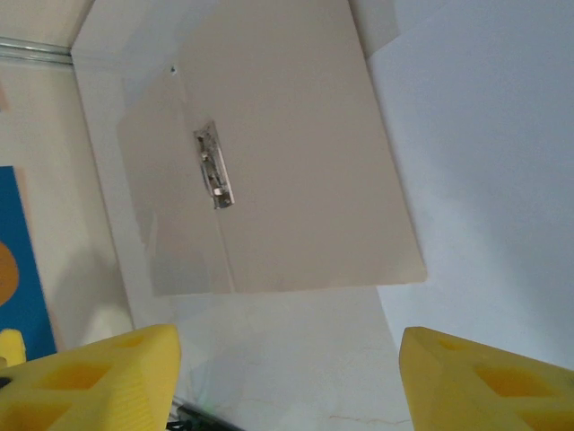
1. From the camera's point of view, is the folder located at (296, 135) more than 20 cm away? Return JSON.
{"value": true}
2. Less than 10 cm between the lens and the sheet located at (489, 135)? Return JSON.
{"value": false}
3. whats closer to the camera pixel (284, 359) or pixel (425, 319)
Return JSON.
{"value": "pixel (425, 319)"}
